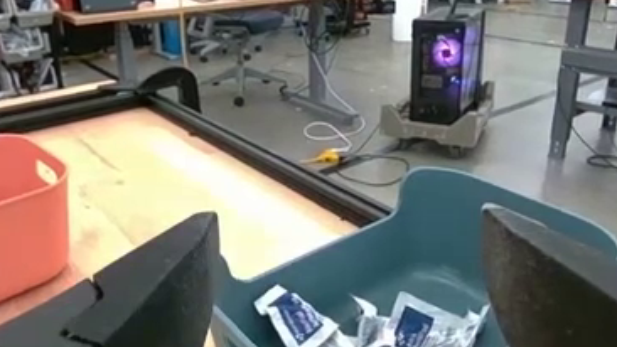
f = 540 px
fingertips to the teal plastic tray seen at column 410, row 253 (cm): 29.2
